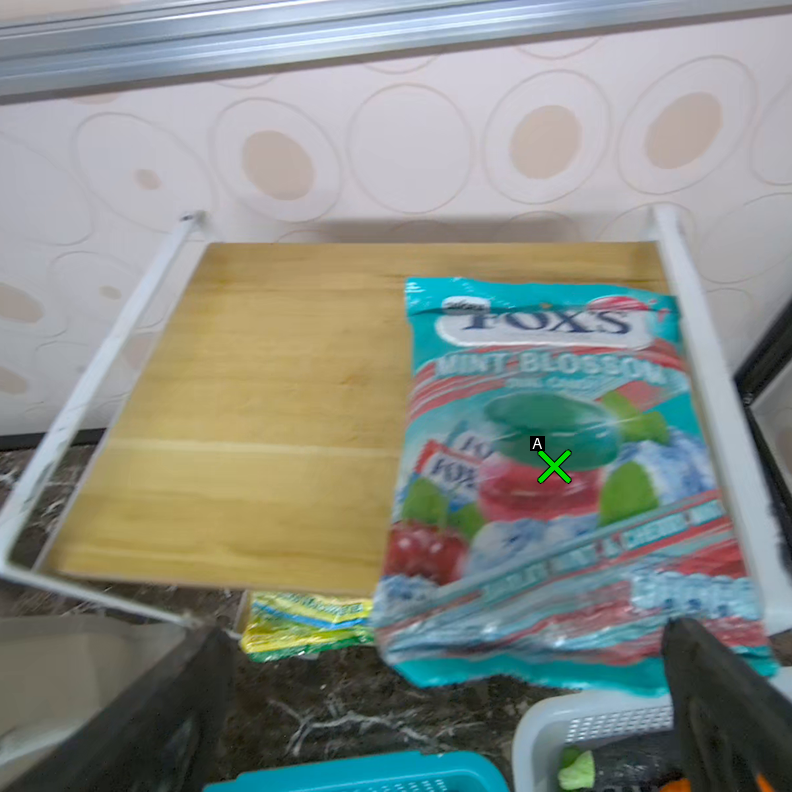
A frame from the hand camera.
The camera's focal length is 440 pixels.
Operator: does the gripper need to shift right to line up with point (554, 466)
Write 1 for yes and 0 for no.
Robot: 1
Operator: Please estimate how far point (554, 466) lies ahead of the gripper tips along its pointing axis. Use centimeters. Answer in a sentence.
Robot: Counting only the direction the gripper points, point (554, 466) is ahead of the jaw tips by 7.0 centimetres.
